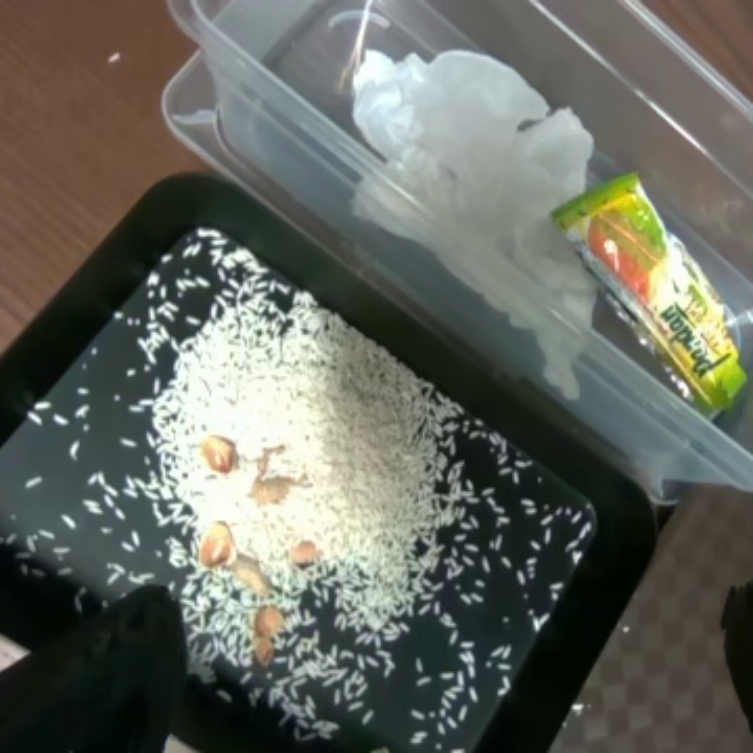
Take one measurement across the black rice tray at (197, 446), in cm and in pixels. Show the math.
Actual span ≈ 28.5 cm
Edge pixels: (15, 344), (563, 714)
Span in pixels = sqrt((563 - 15)^2 + (714 - 344)^2) = 661 px
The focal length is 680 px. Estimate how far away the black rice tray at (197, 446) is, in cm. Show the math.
Depth = focal length * actual span / span in pixels = 680 * 28.5 / 661 = 29.3 cm
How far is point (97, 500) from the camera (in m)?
0.287
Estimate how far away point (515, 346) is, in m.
0.315
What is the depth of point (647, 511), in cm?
34.0
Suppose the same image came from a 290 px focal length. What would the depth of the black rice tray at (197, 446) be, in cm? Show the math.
Depth = focal length * actual span / span in pixels = 290 * 28.5 / 661 = 12.5 cm
